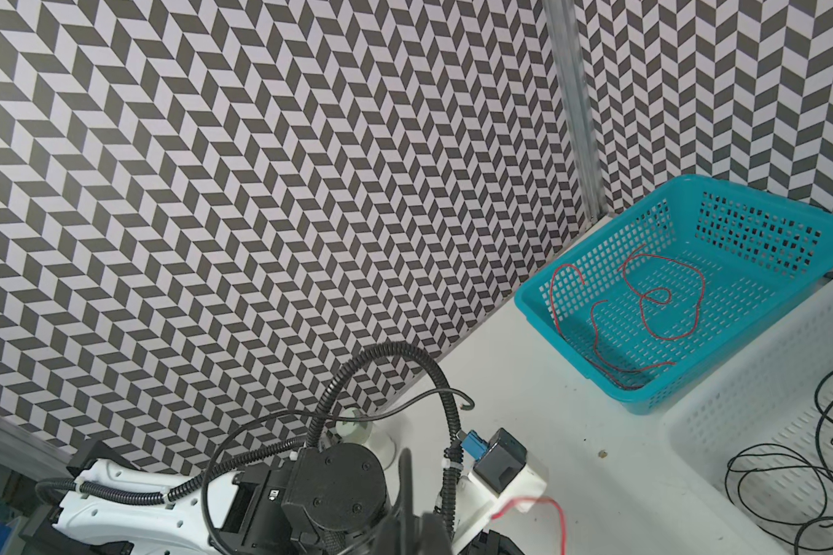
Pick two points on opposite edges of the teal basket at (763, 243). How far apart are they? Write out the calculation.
True size ≈ 35.1 cm
Opposite edges: (568, 360), (793, 200)
Size in pixels = sqrt((793 - 568)^2 + (360 - 200)^2) = 276 px
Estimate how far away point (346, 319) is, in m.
0.74
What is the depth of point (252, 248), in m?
0.62
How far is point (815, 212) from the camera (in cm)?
51.2
